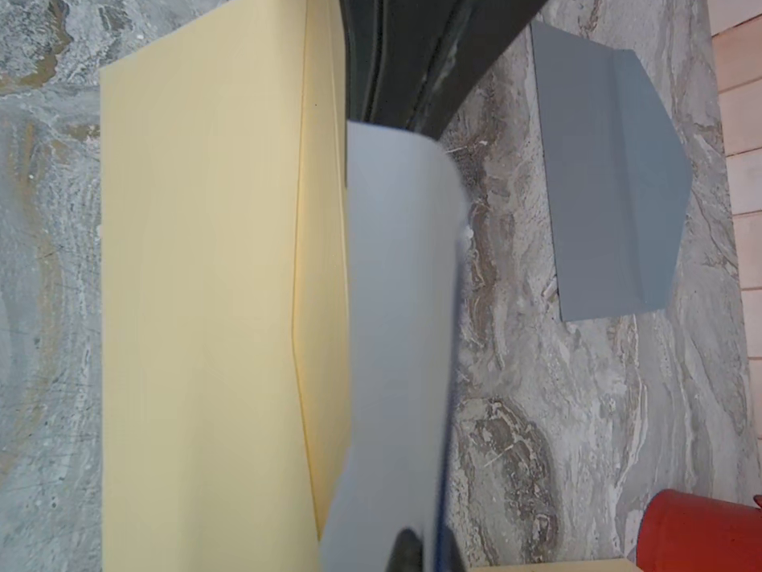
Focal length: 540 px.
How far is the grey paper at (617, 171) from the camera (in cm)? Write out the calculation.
Physical span ≈ 21.9 cm
Edge pixels: (605, 47), (632, 313)
Apparent span = √((632 - 605)² + (313 - 47)²) = 267 px
Distance from the camera = focal length · physical span / apparent span = 540 · 21.9 / 267 = 44.3 cm
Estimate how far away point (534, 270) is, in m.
0.388
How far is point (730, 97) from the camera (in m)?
0.617
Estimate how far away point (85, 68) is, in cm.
24.1
